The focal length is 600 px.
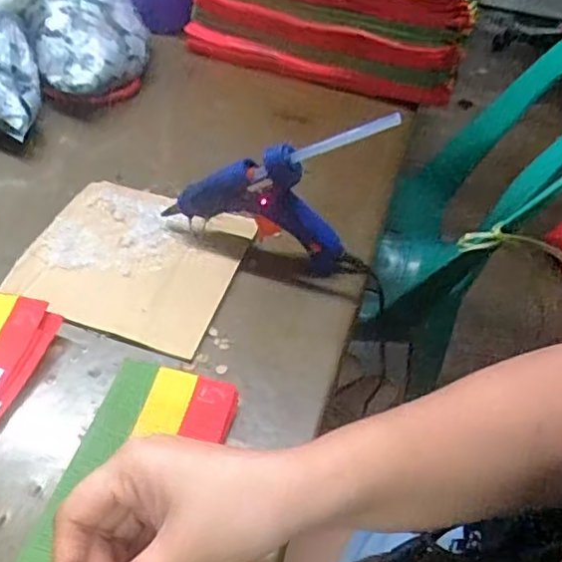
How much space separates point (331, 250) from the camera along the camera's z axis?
48.7 centimetres

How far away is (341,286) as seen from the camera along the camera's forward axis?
0.490 metres

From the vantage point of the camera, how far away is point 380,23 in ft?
2.147

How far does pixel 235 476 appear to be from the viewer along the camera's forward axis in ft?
0.841

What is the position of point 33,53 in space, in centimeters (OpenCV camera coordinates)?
(-25.3, -22.9, 60.8)

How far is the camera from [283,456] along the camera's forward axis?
0.884ft

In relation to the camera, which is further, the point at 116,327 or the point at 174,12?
the point at 174,12

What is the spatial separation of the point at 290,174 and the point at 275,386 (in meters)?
0.152

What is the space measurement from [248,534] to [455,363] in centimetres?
144.0

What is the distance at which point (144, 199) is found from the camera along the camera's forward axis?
0.533m

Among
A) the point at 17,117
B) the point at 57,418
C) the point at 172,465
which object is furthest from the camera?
the point at 17,117

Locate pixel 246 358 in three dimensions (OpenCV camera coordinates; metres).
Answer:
(-0.026, 0.056, 0.425)

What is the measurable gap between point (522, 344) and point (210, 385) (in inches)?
53.77

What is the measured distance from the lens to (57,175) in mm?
661

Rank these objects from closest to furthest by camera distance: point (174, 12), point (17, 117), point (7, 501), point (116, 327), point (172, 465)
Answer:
point (172, 465) → point (7, 501) → point (116, 327) → point (17, 117) → point (174, 12)

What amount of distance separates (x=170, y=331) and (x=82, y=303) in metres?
0.071

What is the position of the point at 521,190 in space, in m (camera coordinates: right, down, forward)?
(0.335, -0.123, 0.900)

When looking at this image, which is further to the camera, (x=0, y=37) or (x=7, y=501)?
(x=0, y=37)

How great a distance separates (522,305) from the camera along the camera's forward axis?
1.533m

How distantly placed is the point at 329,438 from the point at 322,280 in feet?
0.730

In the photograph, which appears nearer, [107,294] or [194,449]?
[194,449]

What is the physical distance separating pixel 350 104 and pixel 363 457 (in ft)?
1.753

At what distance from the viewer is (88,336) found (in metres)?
0.418
